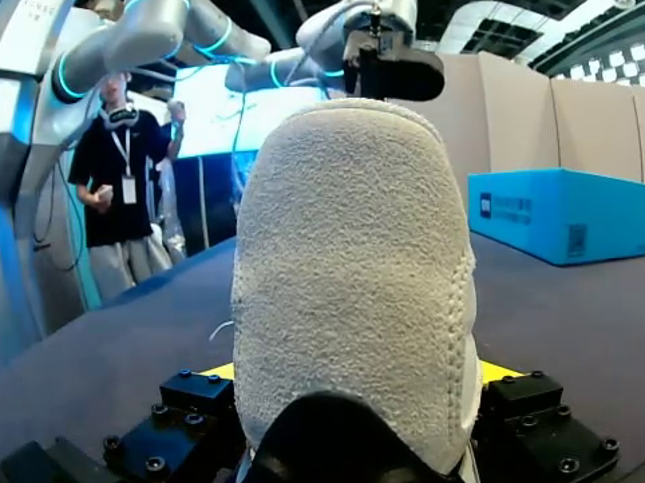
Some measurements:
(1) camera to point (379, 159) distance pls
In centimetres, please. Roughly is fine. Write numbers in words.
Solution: Six centimetres
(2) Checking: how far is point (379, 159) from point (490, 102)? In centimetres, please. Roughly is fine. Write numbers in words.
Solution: One hundred ninety-six centimetres
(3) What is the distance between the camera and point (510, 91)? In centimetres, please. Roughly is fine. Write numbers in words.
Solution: One hundred forty-four centimetres
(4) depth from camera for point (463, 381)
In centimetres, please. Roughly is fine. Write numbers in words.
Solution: Six centimetres
